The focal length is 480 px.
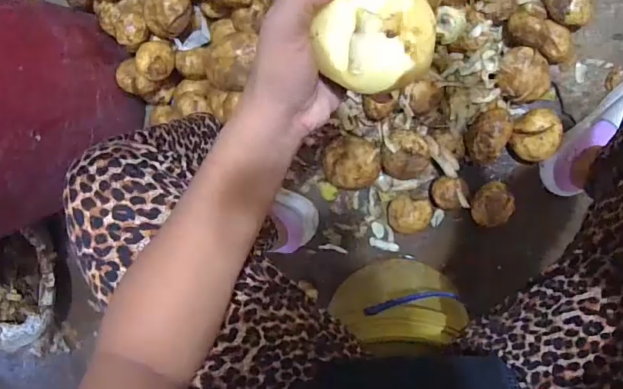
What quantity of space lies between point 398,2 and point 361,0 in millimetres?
20

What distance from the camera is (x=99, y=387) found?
0.265 metres

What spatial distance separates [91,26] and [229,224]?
21.69 inches

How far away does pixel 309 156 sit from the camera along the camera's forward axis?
2.549 feet

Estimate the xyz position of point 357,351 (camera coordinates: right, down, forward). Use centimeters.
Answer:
(4.6, 15.6, 45.4)

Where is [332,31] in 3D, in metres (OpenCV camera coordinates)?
(0.012, -0.090, 0.252)

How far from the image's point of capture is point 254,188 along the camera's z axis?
302 mm

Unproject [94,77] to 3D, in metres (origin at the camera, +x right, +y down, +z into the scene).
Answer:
(-0.322, -0.174, 0.641)

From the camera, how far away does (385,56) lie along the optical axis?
0.831 ft

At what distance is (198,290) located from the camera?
30.1 centimetres

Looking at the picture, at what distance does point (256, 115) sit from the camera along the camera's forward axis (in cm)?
28.3

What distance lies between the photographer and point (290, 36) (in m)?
0.257

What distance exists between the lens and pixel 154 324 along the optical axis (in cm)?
29.1

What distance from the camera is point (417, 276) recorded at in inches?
28.82
